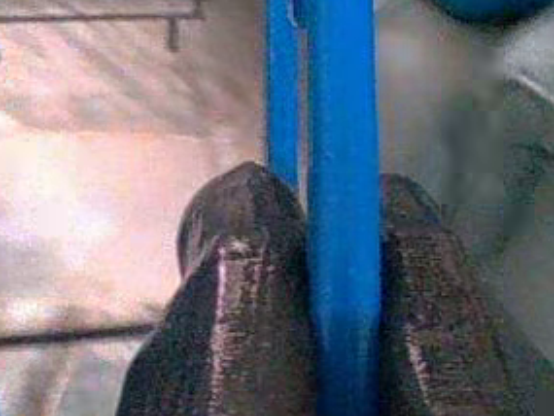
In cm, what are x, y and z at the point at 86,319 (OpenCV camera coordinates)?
(-22.4, 13.1, 92.7)

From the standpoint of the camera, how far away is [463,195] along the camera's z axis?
0.607 m

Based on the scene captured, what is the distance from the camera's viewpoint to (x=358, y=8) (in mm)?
75

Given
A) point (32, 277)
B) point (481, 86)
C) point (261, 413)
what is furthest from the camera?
point (32, 277)

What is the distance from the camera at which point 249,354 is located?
2.41 inches

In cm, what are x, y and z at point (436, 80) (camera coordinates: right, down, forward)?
(12.1, -9.7, 60.7)

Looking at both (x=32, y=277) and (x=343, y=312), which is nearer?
(x=343, y=312)

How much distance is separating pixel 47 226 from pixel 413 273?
3.263 ft

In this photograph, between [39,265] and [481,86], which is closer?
[481,86]

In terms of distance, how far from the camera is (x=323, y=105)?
7.2cm

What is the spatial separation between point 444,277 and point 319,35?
0.97 inches

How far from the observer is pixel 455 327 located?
6.5cm

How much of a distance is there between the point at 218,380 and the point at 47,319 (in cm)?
90.7

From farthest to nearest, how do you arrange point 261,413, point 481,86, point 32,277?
point 32,277
point 481,86
point 261,413

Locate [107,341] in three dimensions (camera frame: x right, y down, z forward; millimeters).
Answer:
(-197, 155, 917)

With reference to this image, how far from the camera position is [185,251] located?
79mm

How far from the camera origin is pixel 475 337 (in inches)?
2.53

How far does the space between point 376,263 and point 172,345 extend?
0.019 m

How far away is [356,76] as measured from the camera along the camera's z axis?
0.073 metres

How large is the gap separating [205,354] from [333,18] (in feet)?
0.110

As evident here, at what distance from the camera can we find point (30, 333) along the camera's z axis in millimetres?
906
